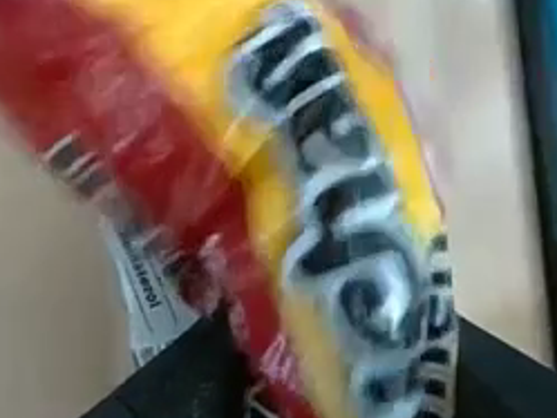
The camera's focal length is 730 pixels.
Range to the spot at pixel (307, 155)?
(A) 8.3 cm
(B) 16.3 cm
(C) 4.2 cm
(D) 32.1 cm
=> (A) 8.3 cm
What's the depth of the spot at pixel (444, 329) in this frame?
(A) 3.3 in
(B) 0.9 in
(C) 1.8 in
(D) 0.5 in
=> (A) 3.3 in
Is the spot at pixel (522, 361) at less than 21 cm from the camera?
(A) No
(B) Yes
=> (B) Yes
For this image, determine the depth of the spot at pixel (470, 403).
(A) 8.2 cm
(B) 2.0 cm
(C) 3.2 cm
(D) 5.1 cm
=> (A) 8.2 cm
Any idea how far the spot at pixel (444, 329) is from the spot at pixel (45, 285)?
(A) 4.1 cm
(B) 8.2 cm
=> (B) 8.2 cm
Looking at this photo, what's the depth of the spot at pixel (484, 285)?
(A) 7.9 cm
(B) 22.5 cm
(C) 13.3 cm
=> (B) 22.5 cm
